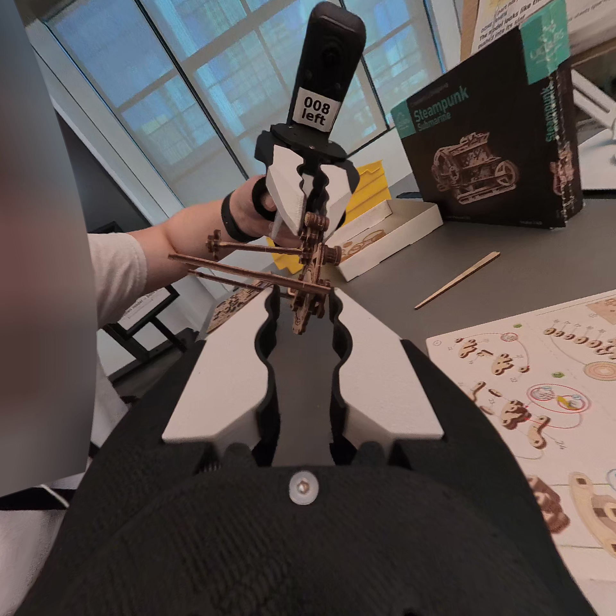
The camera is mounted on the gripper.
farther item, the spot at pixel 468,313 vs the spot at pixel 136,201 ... spot at pixel 136,201
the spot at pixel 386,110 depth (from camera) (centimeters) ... 268.8
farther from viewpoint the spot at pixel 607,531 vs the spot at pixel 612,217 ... spot at pixel 612,217
